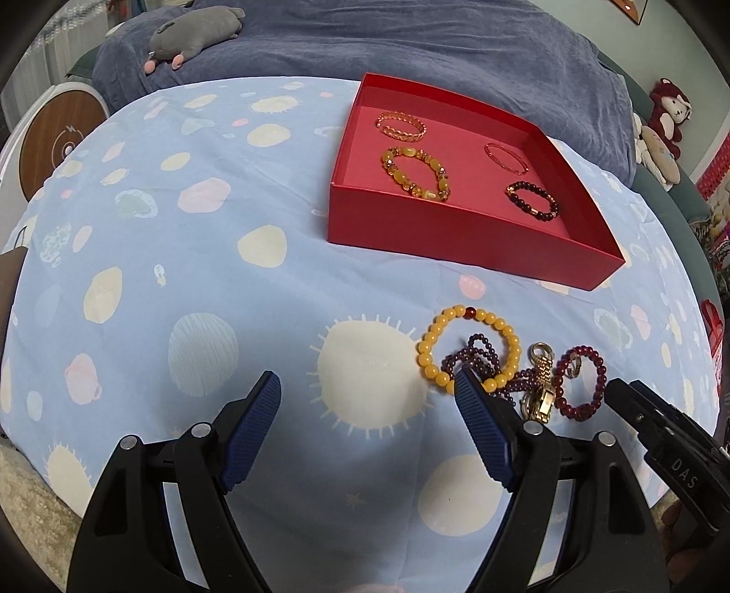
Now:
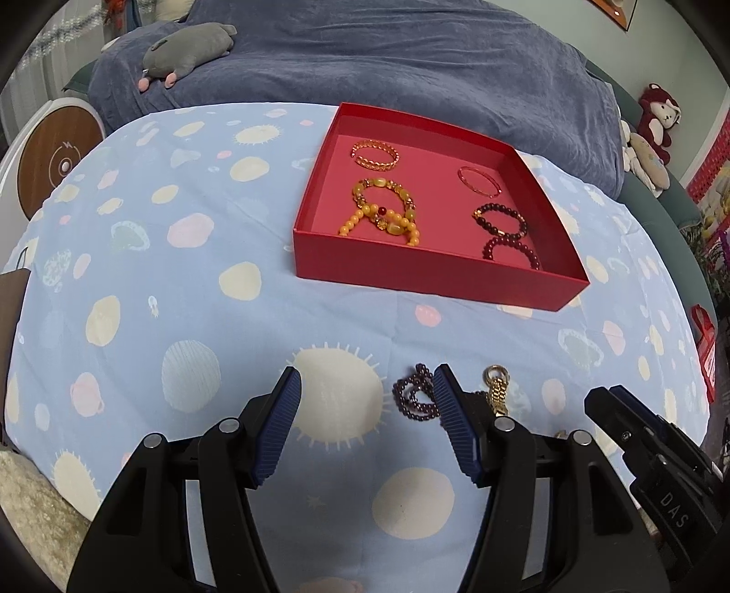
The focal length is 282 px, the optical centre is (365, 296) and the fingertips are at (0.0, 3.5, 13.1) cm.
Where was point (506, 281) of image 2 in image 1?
[546, 254]
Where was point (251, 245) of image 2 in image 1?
[274, 207]
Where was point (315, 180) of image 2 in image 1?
[347, 140]
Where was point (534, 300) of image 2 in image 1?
[571, 277]
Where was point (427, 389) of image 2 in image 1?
[479, 366]
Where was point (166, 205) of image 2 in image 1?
[177, 172]
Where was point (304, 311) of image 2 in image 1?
[336, 278]
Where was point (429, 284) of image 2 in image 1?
[470, 254]
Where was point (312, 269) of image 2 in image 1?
[345, 232]
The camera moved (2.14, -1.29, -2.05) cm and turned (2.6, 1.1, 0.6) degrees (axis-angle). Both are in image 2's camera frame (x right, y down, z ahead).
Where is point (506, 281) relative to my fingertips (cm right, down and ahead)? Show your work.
In image 1: (546, 254)
Lens distortion: too large to triangulate
Estimated depth ≈ 19.0 cm
Right of the camera ≈ 10.4 cm
Down from the camera ≈ -1.1 cm
Offset = (right, down, depth) - fingertips = (10.4, -1.1, 19.0) - (0.0, 3.5, 13.1) = (10.4, -4.6, 5.9) cm
Would closing now pinch that exact spot? no
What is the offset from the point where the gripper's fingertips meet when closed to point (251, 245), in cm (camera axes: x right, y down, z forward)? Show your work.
In image 1: (274, 207)
Lens distortion: small
With the camera's turn undone = (274, 207) rotated by (-2.6, -1.1, -0.6) degrees = (268, 221)
Parallax in y = 221 - 245 = -24 px
Pixels from centre = 221 - 296 = -75 px
Depth = (focal length × move down - pixels from centre × move ahead) / parallax = (282 × (-1.29) - (-75) × (-2.05)) / (-24) = (-363.78 - 153.75) / (-24) = -517.53 / (-24) = 21.6 cm
Right of the camera ≈ -9.4 cm
Down from the camera ≈ -4.3 cm
Offset = (right, down, depth) - fingertips = (-9.4, -4.3, 21.6) - (0.0, 3.5, 13.1) = (-9.4, -7.8, 8.5) cm
Would closing now pinch that exact spot? no
